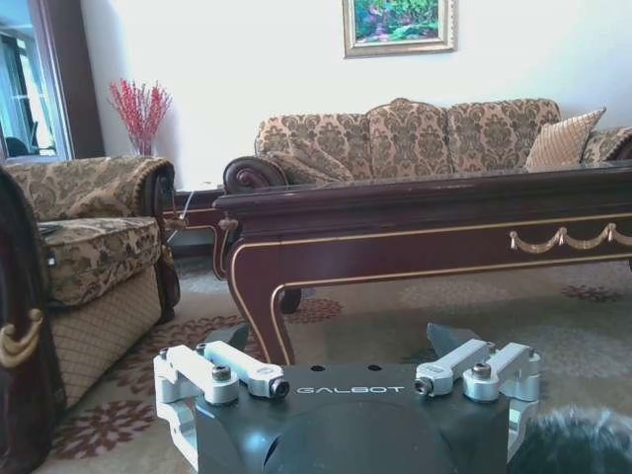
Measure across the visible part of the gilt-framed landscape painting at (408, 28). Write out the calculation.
Actual size ≈ 79.5 cm
Opposite edges: (344, 28), (454, 28)
Size in the image = 454 − 344 = 110 px
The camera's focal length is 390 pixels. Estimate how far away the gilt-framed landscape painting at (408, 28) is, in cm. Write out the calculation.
Depth = focal length × actual size / size in the image = 390 × 79.5 / 110 = 281.9 cm
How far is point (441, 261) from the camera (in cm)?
85.2
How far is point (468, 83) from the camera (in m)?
2.857
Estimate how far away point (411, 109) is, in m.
2.636
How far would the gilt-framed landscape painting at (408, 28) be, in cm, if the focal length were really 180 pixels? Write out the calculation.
Depth = focal length × actual size / size in the image = 180 × 79.5 / 110 = 130.1 cm
